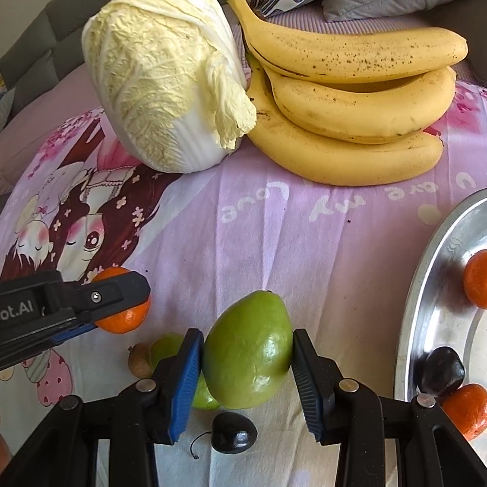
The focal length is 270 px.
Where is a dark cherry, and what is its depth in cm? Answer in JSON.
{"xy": [234, 431], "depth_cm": 13.0}
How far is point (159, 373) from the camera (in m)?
0.085
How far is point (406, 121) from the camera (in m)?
0.131
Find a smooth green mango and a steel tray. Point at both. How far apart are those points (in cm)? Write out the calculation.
Smooth green mango: at (247, 349), depth ~ 9.9 cm
Steel tray: at (418, 306), depth ~ 11.3 cm
Gap across the image ~ 8.8 cm
Depth gap = 11.3 - 9.9 = 1.4 cm
Total distance = sqrt(gap across the image**2 + depth gap**2) = sqrt(8.8**2 + 1.4**2) = 8.9 cm
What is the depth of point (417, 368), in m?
0.117
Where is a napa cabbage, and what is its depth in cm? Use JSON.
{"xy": [161, 95], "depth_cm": 12.4}
